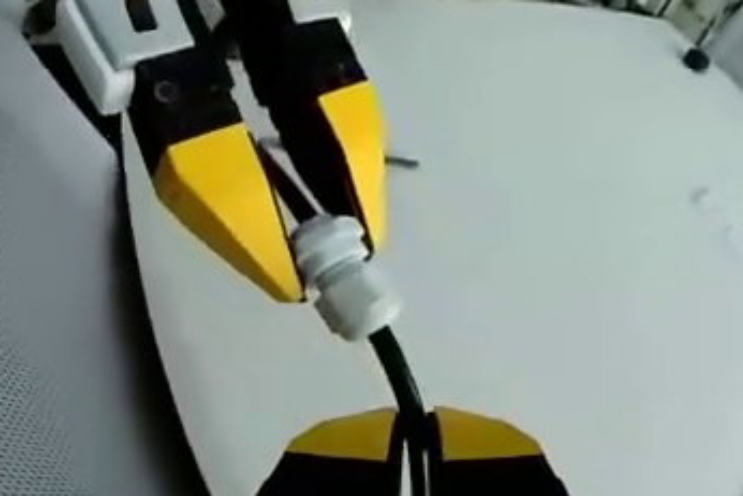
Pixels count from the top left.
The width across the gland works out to 2 centimeters.
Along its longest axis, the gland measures 3 centimeters.
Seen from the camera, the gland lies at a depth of 11 centimeters.
